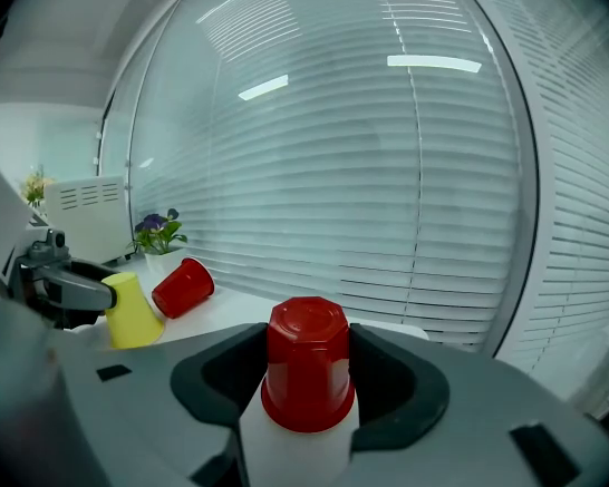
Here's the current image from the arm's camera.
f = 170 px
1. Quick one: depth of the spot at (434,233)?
about 18.1 cm
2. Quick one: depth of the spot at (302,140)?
about 22.3 cm
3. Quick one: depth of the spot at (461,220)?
about 16.3 cm
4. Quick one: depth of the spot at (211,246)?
about 34.5 cm
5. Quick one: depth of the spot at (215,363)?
about 5.3 cm
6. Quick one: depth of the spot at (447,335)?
about 19.3 cm
